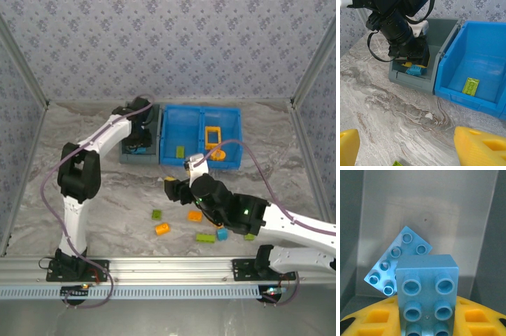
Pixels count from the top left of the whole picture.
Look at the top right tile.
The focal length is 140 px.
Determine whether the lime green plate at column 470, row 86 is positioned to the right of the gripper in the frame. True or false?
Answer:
True
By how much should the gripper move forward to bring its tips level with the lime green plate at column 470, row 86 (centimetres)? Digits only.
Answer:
26.2
